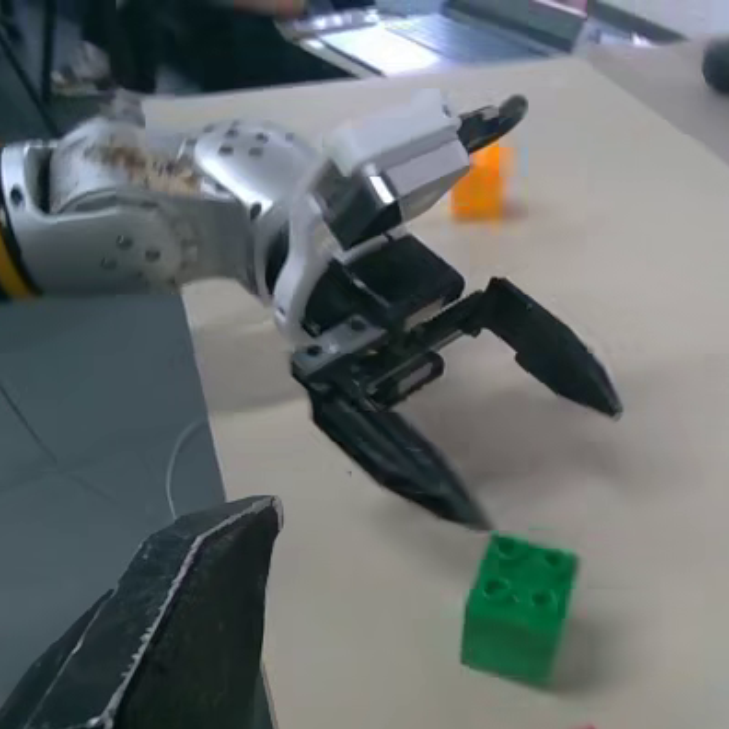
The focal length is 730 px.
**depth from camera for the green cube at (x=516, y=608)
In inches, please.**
8.9 inches

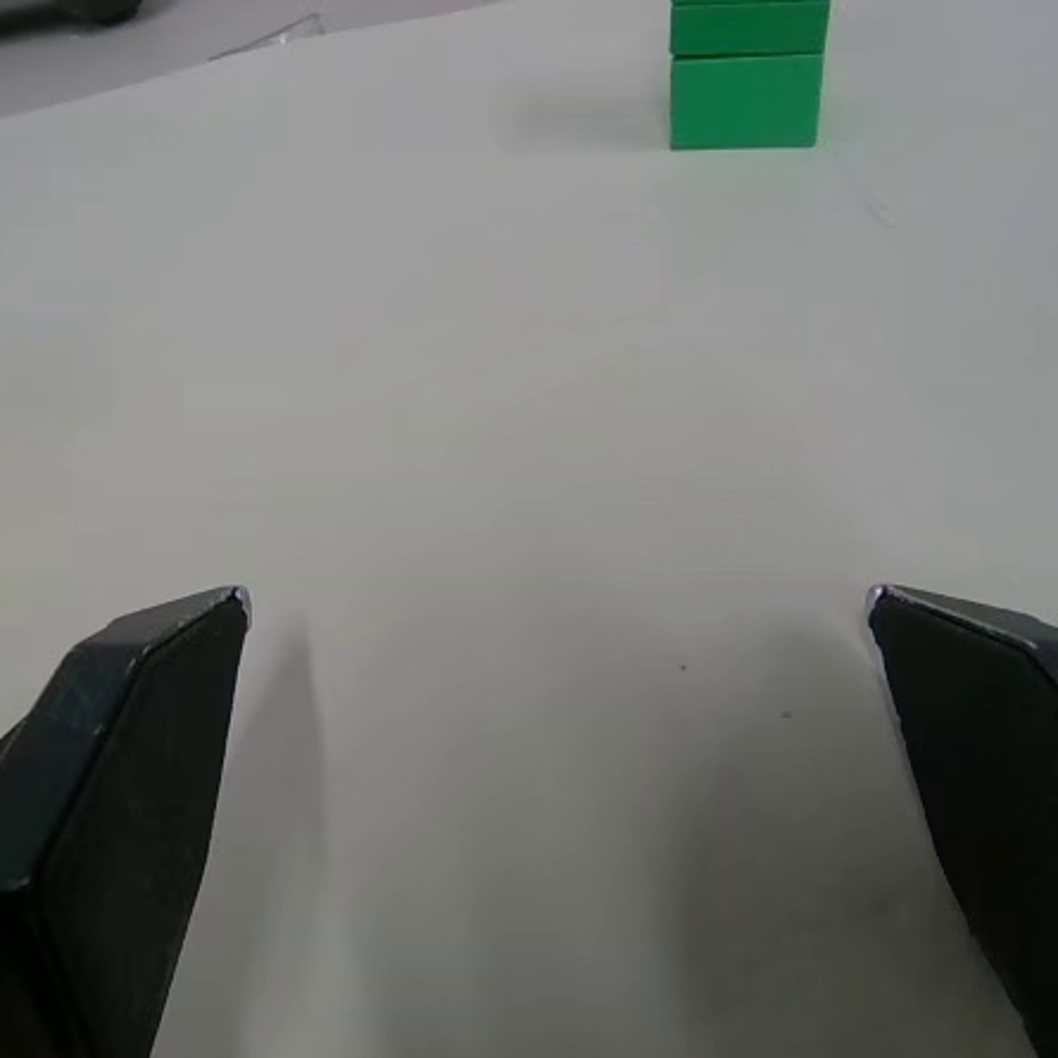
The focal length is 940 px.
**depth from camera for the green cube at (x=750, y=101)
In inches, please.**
7.8 inches

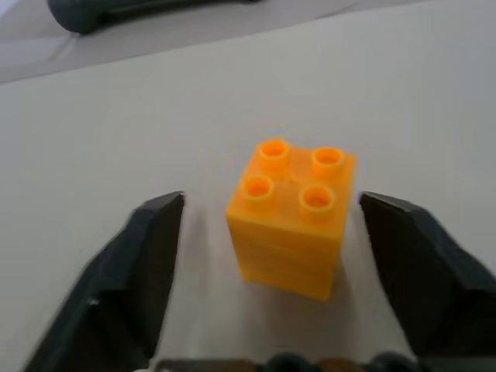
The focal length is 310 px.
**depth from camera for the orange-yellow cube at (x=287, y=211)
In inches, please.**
3.4 inches

